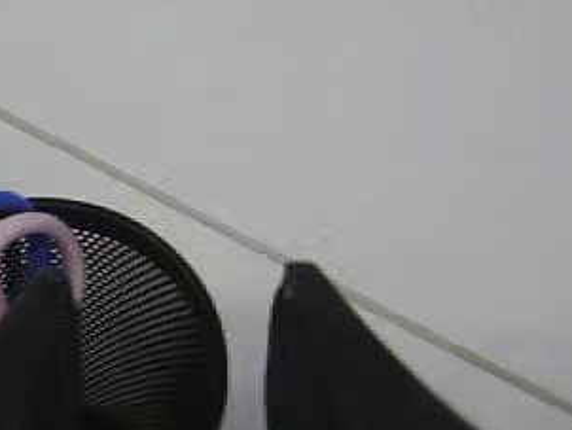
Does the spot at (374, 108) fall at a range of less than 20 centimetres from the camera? no
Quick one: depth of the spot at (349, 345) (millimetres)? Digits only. 98
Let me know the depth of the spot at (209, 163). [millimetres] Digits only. 363
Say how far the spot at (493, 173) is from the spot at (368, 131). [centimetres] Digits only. 5.1
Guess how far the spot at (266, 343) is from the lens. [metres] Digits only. 0.319
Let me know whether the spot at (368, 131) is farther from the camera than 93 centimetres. no
